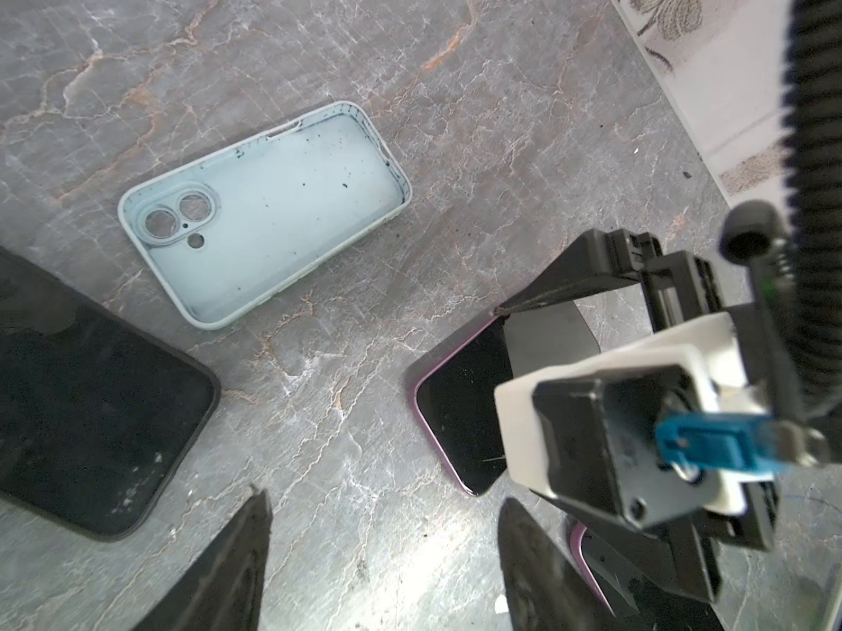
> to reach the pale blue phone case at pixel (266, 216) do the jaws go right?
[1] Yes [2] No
[2]
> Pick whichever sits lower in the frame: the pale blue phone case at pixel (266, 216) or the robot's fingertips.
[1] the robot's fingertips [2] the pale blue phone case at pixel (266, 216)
[1]
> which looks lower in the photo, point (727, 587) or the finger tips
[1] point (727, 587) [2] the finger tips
[1]
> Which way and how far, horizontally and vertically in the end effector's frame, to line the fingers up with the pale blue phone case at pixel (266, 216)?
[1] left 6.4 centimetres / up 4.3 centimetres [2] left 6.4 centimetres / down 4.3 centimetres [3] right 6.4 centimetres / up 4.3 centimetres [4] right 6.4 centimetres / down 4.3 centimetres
[1]
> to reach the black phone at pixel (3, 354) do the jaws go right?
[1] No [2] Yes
[1]
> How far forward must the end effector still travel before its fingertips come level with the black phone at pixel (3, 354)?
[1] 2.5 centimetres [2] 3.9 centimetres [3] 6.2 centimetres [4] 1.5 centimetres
[3]
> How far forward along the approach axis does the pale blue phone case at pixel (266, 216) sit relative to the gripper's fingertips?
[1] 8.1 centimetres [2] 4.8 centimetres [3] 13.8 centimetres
[3]
